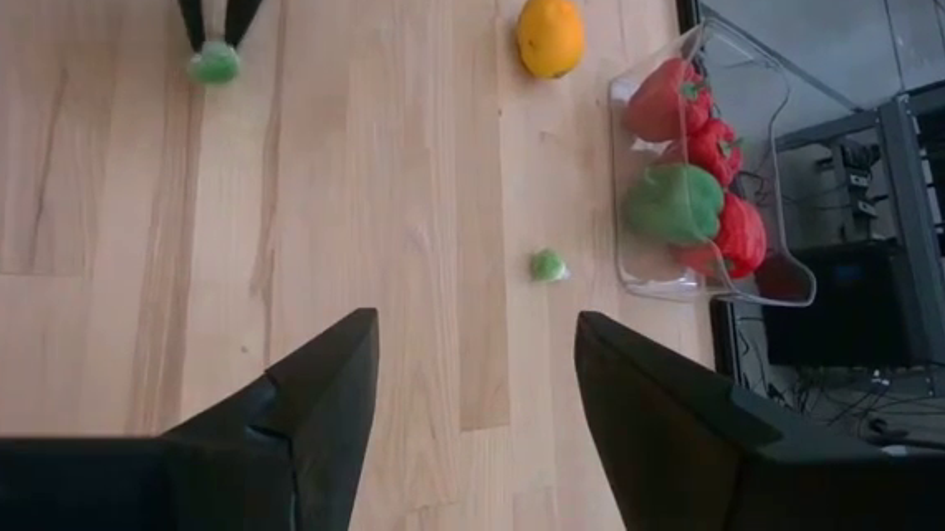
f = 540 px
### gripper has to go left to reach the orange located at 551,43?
nope

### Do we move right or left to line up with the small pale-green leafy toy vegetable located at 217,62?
With respect to the fingers, the small pale-green leafy toy vegetable located at 217,62 is located on the left.

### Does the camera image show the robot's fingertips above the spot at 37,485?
Yep.

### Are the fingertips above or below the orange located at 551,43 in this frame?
In the frame, the fingertips are below the orange located at 551,43.

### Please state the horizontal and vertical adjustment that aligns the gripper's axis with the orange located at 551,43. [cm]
To line the gripper up with the orange located at 551,43 in its own frame, it should move 8.8 centimetres to the right and 5.0 centimetres up.

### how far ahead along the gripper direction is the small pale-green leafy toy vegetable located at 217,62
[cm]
The gripper's remaining advance to be level with the small pale-green leafy toy vegetable located at 217,62 is 22.7 centimetres.

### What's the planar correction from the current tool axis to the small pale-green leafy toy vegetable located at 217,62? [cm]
Aligning the claw with the small pale-green leafy toy vegetable located at 217,62 in the end effector's frame takes 13.6 centimetres to the left and 4.2 centimetres up.

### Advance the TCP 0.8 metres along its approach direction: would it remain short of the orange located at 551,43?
nope

